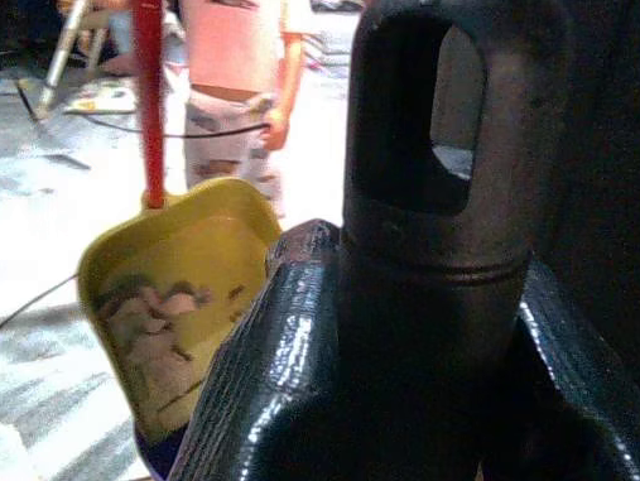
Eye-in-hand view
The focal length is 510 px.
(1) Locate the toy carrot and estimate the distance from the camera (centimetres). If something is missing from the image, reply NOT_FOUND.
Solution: NOT_FOUND
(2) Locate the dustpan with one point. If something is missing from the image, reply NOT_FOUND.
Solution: <176, 297>
